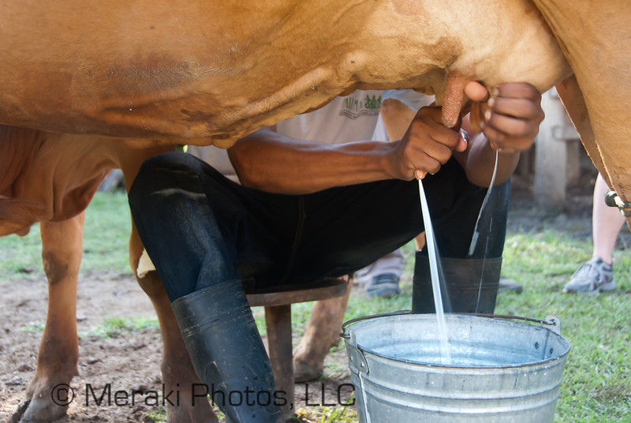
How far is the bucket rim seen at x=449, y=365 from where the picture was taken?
1.38 m
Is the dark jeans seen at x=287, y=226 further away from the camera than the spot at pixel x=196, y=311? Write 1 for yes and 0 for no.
1
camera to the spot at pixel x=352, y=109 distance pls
2.27 m
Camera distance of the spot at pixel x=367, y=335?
1.58 m
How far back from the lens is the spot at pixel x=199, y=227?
1.63 m
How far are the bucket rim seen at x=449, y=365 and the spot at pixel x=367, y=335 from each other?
0.23 m
